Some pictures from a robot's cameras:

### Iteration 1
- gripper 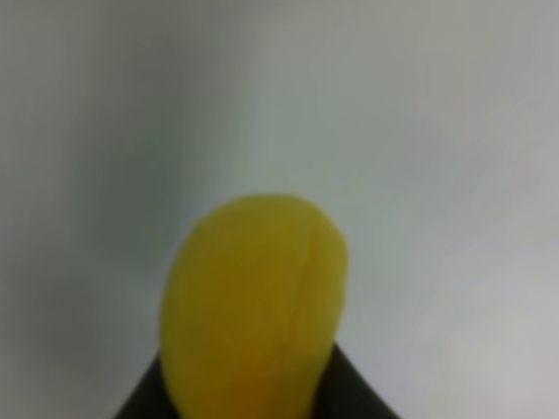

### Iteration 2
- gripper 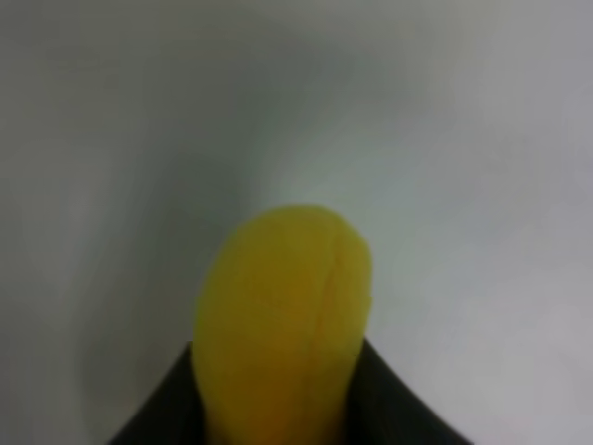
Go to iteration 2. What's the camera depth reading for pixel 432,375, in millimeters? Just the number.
139
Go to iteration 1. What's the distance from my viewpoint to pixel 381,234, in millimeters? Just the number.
223
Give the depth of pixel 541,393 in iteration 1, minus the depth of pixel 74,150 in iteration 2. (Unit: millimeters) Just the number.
99
